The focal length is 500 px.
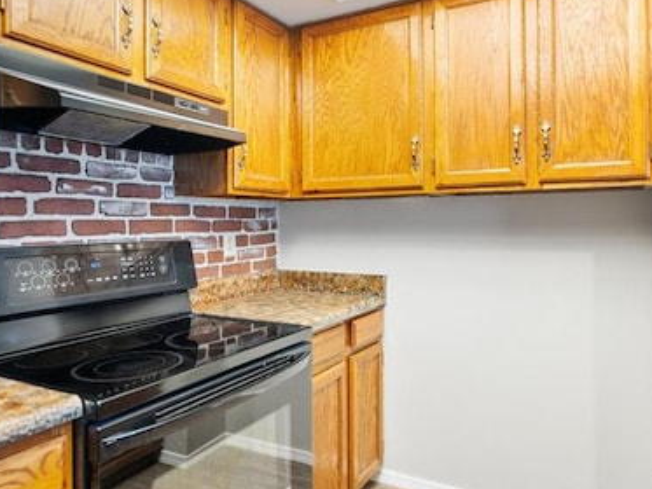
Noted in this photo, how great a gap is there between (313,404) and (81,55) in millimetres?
1369

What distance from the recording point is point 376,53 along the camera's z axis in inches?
84.1

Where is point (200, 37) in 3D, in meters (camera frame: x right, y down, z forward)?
(-0.45, -0.76, 1.88)

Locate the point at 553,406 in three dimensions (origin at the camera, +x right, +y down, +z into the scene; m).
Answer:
(0.97, 0.68, 2.06)

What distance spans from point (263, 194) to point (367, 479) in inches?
54.8

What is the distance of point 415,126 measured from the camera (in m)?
2.04

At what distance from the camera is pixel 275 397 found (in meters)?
1.59

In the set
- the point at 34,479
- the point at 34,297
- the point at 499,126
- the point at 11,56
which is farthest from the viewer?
the point at 499,126

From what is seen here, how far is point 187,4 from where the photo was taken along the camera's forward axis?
1.83m

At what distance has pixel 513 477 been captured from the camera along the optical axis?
2160 millimetres

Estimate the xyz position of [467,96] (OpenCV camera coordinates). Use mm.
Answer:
(564, -584, 1924)

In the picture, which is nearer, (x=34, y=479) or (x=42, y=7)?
(x=34, y=479)

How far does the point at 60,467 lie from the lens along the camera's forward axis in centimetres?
106

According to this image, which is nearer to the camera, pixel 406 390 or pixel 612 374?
pixel 612 374

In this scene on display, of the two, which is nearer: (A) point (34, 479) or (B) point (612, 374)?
(A) point (34, 479)

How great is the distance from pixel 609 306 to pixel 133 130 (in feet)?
6.15

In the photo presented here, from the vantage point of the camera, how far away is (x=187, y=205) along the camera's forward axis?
2.21 m

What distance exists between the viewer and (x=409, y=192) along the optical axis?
207cm

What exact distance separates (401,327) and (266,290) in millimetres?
712

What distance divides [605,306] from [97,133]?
1.97 metres

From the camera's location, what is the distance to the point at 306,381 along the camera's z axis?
1.75m

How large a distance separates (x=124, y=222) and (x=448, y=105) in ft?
4.34

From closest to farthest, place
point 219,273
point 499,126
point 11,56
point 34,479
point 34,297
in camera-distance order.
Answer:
point 34,479 → point 11,56 → point 34,297 → point 499,126 → point 219,273
